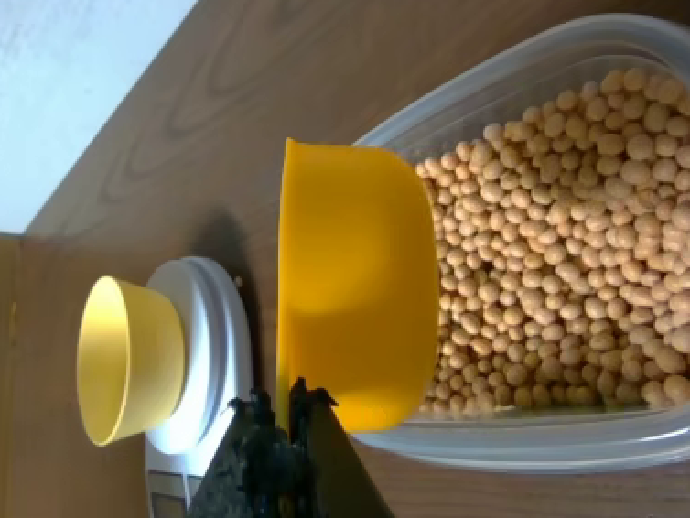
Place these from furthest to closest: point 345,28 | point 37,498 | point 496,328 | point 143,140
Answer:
point 37,498 > point 143,140 > point 345,28 > point 496,328

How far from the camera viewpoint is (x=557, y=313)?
20.4 cm

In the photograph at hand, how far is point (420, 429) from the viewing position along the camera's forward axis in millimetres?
204

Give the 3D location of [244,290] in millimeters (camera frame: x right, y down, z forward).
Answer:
(-74, 23, 429)

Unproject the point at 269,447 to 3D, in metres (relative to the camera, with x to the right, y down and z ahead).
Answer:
(-0.010, 0.025, 0.079)

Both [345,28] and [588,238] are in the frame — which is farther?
[345,28]

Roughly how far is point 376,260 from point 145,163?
0.55m

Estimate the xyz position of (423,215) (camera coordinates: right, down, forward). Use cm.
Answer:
(1.6, -0.9, 12.6)

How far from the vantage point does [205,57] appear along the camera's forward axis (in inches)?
20.42

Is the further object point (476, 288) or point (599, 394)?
point (476, 288)

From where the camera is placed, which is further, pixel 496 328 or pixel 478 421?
pixel 496 328

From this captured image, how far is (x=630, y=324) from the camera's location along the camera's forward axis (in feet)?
0.62

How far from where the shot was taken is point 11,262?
108.5 centimetres

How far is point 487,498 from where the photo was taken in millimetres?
264

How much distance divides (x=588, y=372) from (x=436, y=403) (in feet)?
0.18

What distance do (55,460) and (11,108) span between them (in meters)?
0.46

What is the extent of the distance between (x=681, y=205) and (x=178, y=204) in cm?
44.2

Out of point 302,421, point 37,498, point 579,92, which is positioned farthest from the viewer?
point 37,498

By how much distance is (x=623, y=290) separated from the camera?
192 millimetres

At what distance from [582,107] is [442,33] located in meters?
0.14

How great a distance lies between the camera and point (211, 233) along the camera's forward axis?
0.48 m

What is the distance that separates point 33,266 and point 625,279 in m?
1.01

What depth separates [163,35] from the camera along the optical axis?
59.0 centimetres
